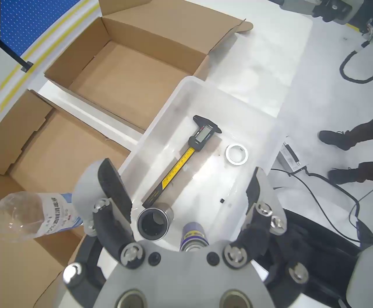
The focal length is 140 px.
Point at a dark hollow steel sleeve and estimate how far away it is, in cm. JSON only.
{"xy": [154, 222], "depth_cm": 24.1}
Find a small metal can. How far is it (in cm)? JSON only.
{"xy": [195, 236], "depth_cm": 19.7}
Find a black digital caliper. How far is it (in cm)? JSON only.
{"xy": [187, 157], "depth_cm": 29.9}
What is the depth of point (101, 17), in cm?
33.1
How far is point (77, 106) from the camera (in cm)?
34.4
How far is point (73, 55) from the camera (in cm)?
33.3
